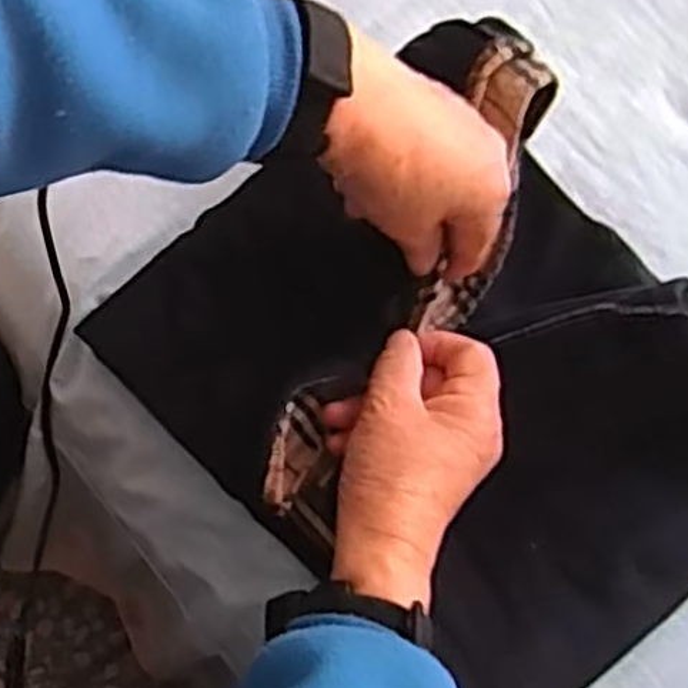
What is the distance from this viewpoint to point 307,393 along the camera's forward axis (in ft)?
1.65

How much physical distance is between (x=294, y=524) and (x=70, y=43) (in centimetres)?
27.7

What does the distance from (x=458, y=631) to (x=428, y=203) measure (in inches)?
8.19

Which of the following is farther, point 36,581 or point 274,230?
point 36,581

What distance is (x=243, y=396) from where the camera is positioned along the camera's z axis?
0.52m

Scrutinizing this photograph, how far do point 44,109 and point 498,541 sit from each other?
0.31m

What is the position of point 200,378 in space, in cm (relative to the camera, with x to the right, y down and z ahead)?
(-7.9, 1.9, 51.9)

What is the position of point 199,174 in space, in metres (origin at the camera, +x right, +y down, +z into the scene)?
(-0.058, -0.066, 0.379)

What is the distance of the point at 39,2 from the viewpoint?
30.2cm

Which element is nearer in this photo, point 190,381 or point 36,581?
point 190,381

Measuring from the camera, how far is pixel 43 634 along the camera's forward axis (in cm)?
92.5

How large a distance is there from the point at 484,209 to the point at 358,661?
0.673 ft

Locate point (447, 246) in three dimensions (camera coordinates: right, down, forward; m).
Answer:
(0.047, -0.046, 0.490)

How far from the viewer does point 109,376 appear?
0.54 meters

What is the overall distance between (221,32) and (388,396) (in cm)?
18.9

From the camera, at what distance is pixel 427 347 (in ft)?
1.65

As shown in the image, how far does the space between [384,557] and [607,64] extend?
1.268 ft

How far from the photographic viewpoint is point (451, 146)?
427 millimetres

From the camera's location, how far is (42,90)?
0.31 metres

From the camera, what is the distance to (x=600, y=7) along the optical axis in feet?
2.24

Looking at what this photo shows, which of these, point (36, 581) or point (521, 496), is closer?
point (521, 496)
